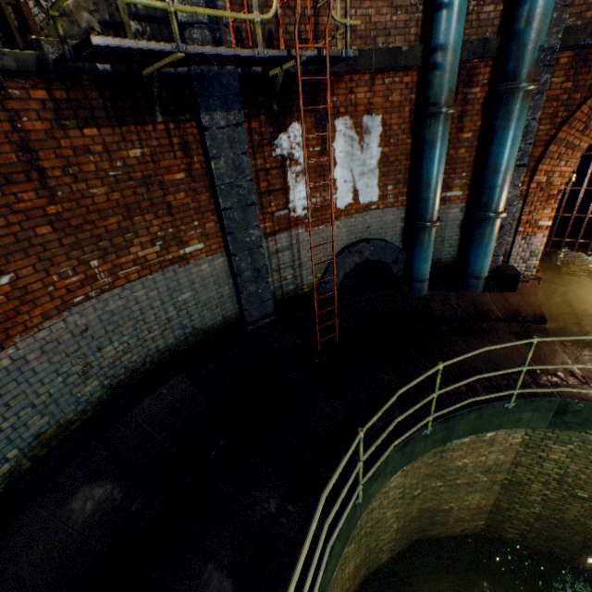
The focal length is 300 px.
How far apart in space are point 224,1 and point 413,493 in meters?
8.67

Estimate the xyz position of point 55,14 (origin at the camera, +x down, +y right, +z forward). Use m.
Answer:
(-2.48, -2.12, 2.60)

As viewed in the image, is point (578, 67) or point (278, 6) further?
point (578, 67)

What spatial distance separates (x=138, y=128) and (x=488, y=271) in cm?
745

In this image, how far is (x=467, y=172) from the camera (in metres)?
6.15

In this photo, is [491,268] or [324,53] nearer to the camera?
[324,53]

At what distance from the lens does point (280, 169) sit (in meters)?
5.30

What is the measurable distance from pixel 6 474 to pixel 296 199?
560 cm

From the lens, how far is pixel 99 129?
3.55 metres

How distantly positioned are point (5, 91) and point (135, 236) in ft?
5.97

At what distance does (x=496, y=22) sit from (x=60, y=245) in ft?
24.6

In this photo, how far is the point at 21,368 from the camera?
3383 millimetres

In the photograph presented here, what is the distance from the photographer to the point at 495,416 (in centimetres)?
469

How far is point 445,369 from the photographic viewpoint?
5207mm

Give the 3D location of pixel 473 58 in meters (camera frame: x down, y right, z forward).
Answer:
(-4.13, 3.08, 5.15)

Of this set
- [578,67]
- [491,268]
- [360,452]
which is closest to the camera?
[360,452]

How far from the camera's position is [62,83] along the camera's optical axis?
3.20 metres

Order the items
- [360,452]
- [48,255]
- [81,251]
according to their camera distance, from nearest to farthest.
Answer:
[360,452], [48,255], [81,251]

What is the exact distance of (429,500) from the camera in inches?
253

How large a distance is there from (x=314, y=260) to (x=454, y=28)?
14.2 feet

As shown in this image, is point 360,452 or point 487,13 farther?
point 487,13

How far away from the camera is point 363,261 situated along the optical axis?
674cm

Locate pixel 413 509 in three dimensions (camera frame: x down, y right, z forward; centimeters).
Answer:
(453, 248, 629)
